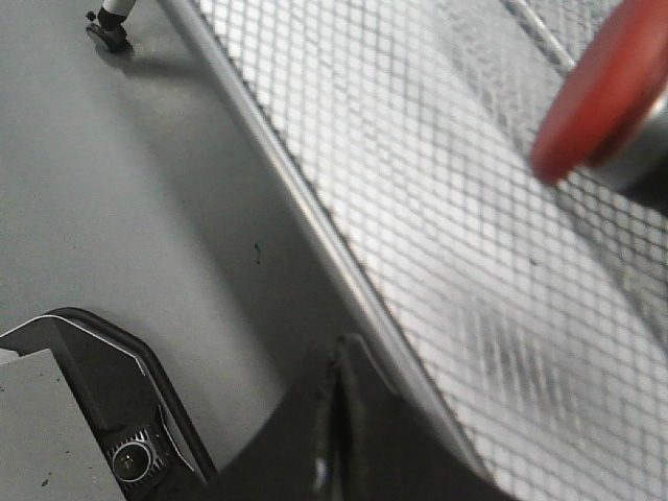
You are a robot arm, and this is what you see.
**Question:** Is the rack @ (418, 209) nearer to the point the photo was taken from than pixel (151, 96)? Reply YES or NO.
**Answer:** YES

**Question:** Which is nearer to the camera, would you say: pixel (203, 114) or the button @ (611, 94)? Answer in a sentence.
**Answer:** Of pixel (203, 114) and the button @ (611, 94), nearest the camera position is the button @ (611, 94).

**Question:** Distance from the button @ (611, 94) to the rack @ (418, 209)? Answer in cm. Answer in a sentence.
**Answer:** The button @ (611, 94) lies at a distance from the rack @ (418, 209) of about 8.2cm.

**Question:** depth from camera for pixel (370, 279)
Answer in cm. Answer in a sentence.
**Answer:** Pixel (370, 279) is at a depth of 20.0cm.

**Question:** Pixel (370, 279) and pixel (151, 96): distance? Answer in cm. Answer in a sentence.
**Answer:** The vector from pixel (370, 279) to pixel (151, 96) has a length of 92.2cm.

